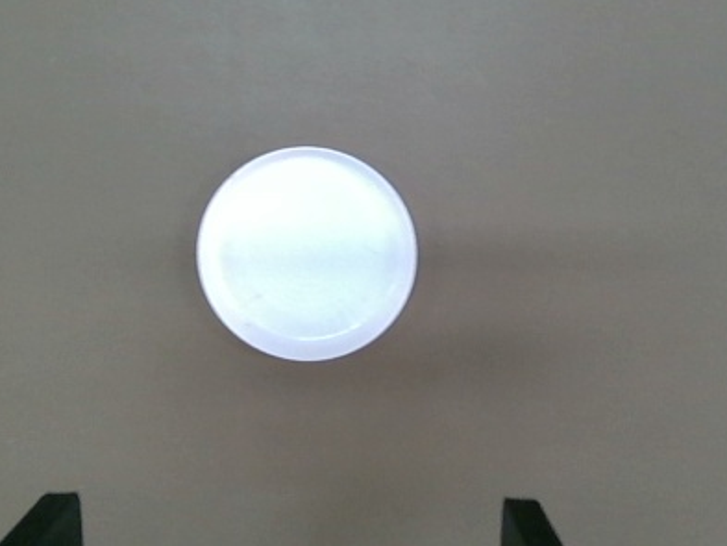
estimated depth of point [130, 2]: 582 millimeters.
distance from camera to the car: No car in view.
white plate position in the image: [308, 254]
